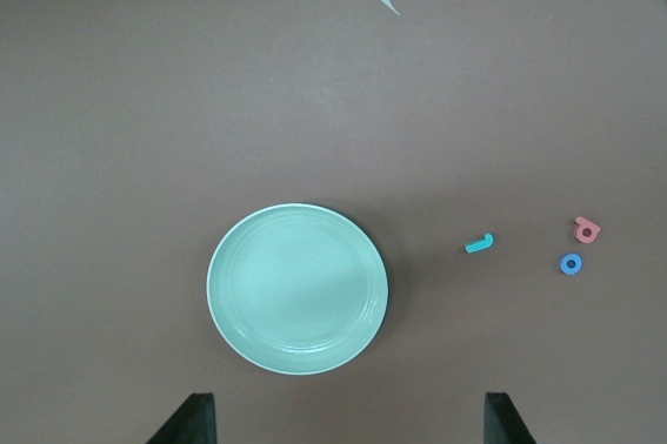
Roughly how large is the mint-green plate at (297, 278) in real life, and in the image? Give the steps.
Real size ≈ 19.6 cm
Edges: (207, 288), (387, 288)
Apparent size = 387 − 207 = 180 px
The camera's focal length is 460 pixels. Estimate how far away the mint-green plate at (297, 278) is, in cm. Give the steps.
Depth = focal length × real size ÷ apparent size = 460 × 19.6 ÷ 180 = 50.1 cm
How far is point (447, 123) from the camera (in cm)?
49.7
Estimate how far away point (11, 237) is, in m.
0.495
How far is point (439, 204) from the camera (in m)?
0.514
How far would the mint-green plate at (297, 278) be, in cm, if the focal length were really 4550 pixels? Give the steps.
Depth = focal length × real size ÷ apparent size = 4550 × 19.6 ÷ 180 = 495.4 cm
